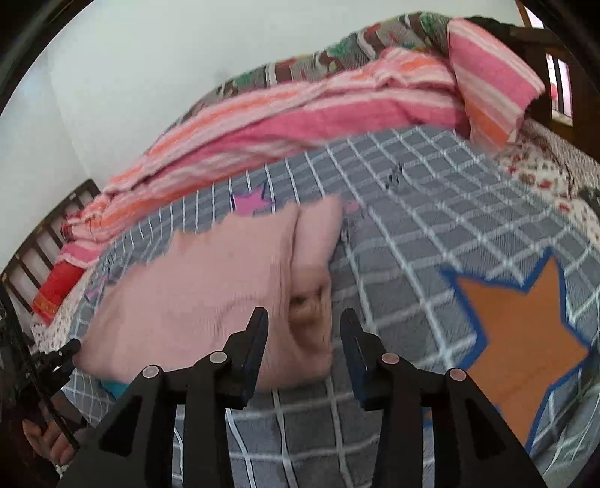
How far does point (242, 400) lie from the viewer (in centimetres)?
6.4

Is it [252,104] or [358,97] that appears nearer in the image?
[358,97]

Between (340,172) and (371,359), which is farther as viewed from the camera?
(340,172)

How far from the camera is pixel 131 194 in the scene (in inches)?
22.10

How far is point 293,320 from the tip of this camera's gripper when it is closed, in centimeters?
4.0

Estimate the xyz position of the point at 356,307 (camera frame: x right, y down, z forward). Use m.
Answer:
(0.039, 0.038, 0.168)

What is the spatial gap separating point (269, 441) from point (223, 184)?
0.47 m

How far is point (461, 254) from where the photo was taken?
16.7cm

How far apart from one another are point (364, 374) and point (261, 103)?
0.55 metres

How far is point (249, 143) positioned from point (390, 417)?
0.52m

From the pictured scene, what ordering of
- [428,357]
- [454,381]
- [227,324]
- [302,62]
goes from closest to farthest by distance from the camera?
[454,381], [428,357], [227,324], [302,62]

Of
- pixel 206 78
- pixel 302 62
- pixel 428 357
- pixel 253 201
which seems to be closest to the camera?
pixel 428 357

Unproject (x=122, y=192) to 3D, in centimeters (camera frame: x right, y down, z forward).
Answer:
(-61.0, -21.5, 57.6)

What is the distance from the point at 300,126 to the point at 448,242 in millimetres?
376

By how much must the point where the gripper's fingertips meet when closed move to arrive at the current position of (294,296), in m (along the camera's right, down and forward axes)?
(-0.008, -0.005, 0.048)

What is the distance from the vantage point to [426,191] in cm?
26.8

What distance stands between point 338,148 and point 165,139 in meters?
0.49

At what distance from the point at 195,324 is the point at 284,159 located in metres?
0.37

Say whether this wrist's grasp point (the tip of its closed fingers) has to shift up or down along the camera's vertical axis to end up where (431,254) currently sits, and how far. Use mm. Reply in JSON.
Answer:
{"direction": "up", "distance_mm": 38}

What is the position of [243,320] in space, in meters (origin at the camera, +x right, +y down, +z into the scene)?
(-0.047, 0.050, 0.171)

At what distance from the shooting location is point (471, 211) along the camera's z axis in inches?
8.02

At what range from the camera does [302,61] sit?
468mm

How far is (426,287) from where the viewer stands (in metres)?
0.16

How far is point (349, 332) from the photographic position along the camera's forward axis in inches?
3.82

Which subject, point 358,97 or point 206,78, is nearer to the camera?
point 358,97

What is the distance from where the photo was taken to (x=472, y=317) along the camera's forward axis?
0.13 m

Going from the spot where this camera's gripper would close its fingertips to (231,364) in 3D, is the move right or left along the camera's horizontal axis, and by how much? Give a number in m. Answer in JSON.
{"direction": "left", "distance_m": 0.027}
